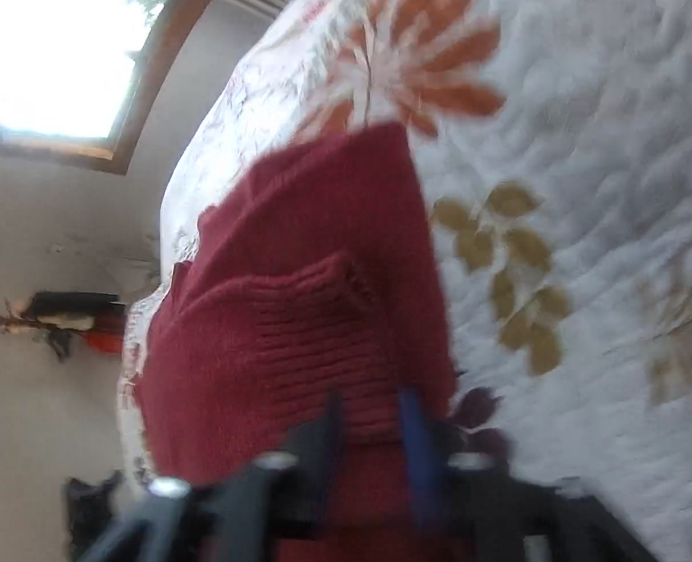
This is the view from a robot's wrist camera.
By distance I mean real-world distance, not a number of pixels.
- distance from the spot at (138, 297) to the spot at (231, 223): 2900 millimeters
- the spot at (138, 297) or the spot at (276, 115) nearer camera: the spot at (276, 115)
- Euclidean distance the spot at (330, 130) to the spot at (168, 154): 2228 millimeters
- the spot at (231, 223) camera depth: 196 millimeters
- the spot at (138, 220) z-depth: 2389 millimeters
- 3D distance between the spot at (138, 220) and the spot at (276, 115): 2222 millimeters
